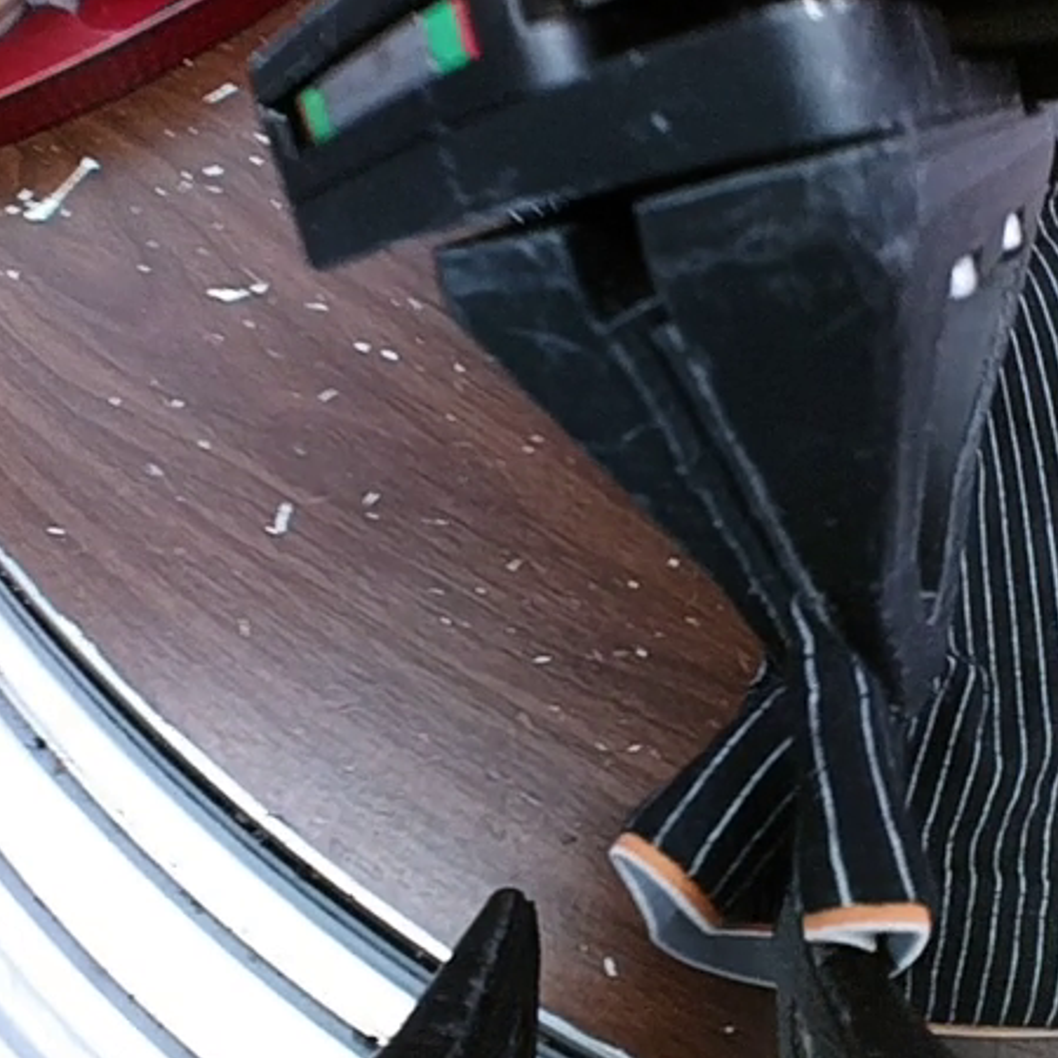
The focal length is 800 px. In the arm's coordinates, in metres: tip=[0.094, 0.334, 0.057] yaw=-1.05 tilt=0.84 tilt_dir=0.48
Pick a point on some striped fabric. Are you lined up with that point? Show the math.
Striped fabric: pixel (981, 838)
Spot straight below the gripper: (644, 901)
Error right in the picture ≈ 0.065 m
Error up in the picture ≈ 0.007 m
Picture right, in the arm's axes = (cos(yaw), sin(yaw)) = (cos(-1.05), sin(-1.05)) = (0.498, -0.867)
Picture up, in the arm's axes = (-sin(yaw), cos(yaw)) = (0.867, 0.498)
Move = error right × picture right + error up × picture up = 0.065 × (0.498, -0.867) + 0.007 × (0.867, 0.498) = (0.038, -0.053) m
Target = tip + move = (0.094, 0.334) + (0.038, -0.053) = (0.132, 0.281) m
Length of the move = √(0.038² + (-0.053)²) = 0.065 m
Lined up (within 0.02 m)? 0.065 ≥ 0.02, so no
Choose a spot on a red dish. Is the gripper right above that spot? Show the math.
Red dish: pixel (27, 92)
Spot straight below the gripper: (644, 901)
Error right in the picture ≈ -0.227 m
Error up in the picture ≈ 0.237 m
Picture right, in the arm's axes = (cos(yaw), sin(yaw)) = (cos(-1.05), sin(-1.05)) = (0.498, -0.867)
Picture up, in the arm's axes = (-sin(yaw), cos(yaw)) = (0.867, 0.498)
Move = error right × picture right + error up × picture up = -0.227 × (0.498, -0.867) + 0.237 × (0.867, 0.498) = (0.092, 0.315) m
Target = tip + move = (0.094, 0.334) + (0.092, 0.315) = (0.186, 0.649) m
Length of the move = √(0.092² + 0.315²) = 0.328 m
Lined up (within 0.02 m)? 0.328 ≥ 0.02, so no
